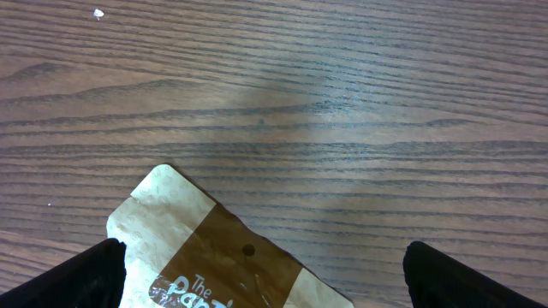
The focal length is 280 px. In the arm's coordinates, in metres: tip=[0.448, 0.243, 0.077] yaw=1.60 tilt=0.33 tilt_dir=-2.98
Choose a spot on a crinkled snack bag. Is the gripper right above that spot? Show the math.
Crinkled snack bag: at (202, 264)
Going straight down, the gripper lands at: (277, 195)
Error right in the picture ≈ -0.041 m
Error up in the picture ≈ -0.036 m
Picture right, in the arm's axes = (cos(yaw), sin(yaw)) = (cos(1.60), sin(1.60)) = (-0.029, 1.000)
Picture up, in the arm's axes = (-sin(yaw), cos(yaw)) = (-1.000, -0.029)
Move = error right · picture right + error up · picture up = -0.041 · (-0.029, 1.000) + (-0.036) · (-1.000, -0.029) = (0.037, -0.040) m
Goal = tip + move = (0.448, 0.243) + (0.037, -0.040) = (0.485, 0.203) m
Distance to move = √(0.037² + (-0.040)²) = 0.054 m
Lined up (within 0.02 m)? 0.054 ≥ 0.02, so no
